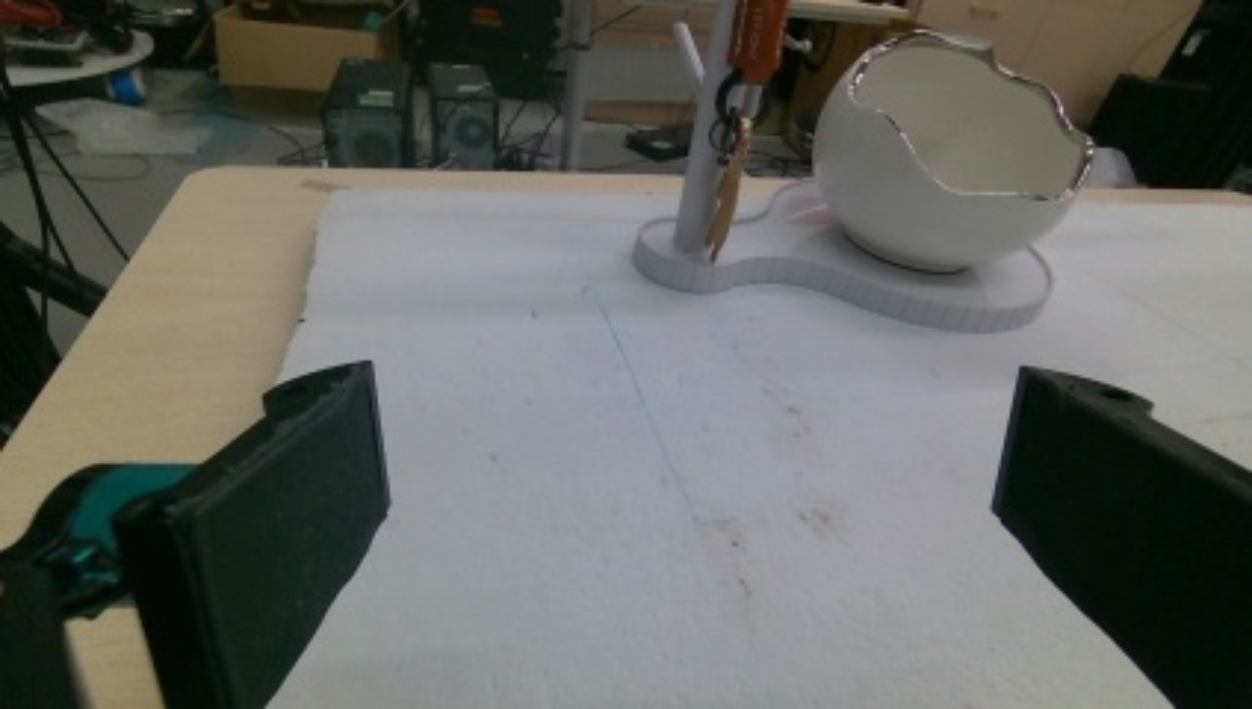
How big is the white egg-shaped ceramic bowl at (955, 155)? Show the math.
Physical size: about 12.6 cm
Opposite edges: (838, 81), (1042, 234)
Size in the image = sqrt((1042 - 838)^2 + (234 - 81)^2) = 255 px
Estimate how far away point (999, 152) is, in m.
0.369
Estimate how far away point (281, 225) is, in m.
0.365
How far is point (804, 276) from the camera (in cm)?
34.3
